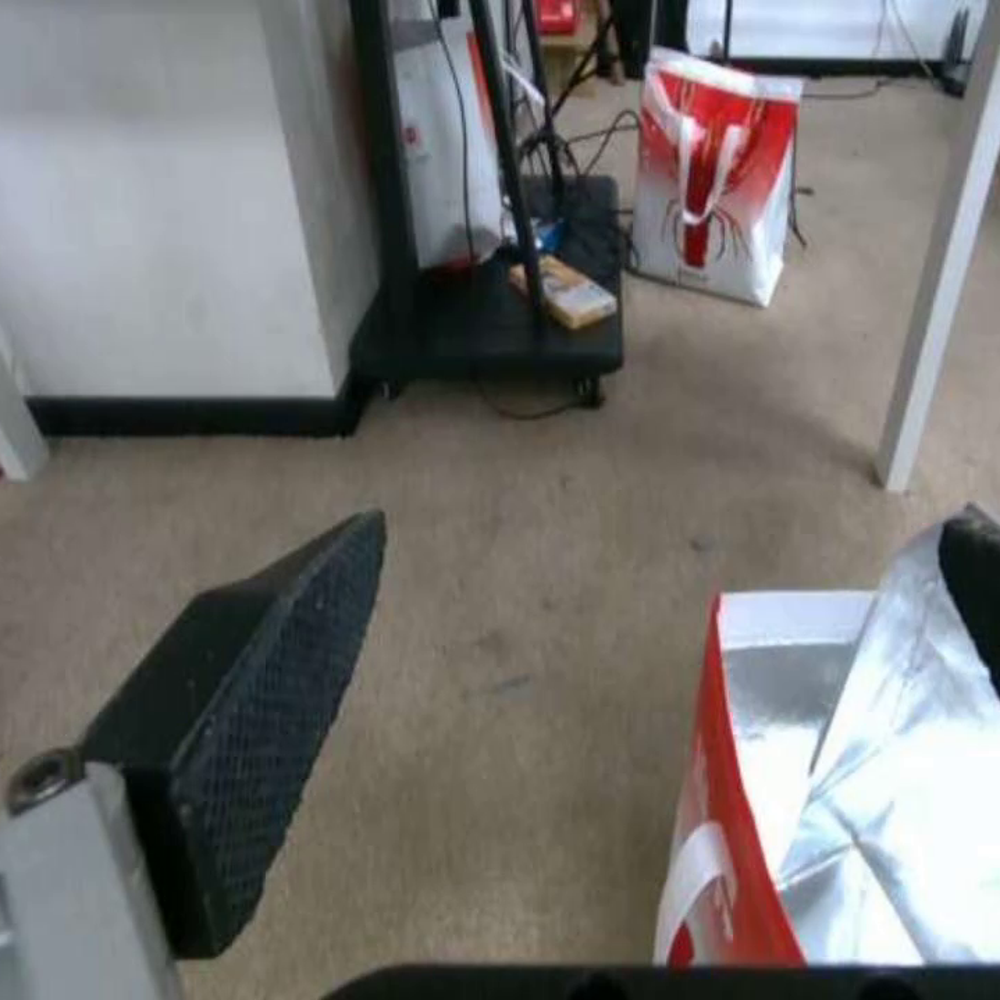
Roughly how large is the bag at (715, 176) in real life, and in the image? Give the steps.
Real span ≈ 28.9 cm
Endpoints: (638, 169), (792, 184)
Span in pixels = √((792 - 638)² + (184 - 169)²) = 155 px
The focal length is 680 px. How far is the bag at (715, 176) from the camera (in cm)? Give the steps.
Distance from the camera = focal length × real span / span in pixels = 680 × 28.9 / 155 = 126.8 cm
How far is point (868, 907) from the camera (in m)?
0.522
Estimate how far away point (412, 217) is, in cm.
100.7
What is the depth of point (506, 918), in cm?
55.3
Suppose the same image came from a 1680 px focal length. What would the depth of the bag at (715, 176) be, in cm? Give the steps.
Distance from the camera = focal length × real span / span in pixels = 1680 × 28.9 / 155 = 313.2 cm
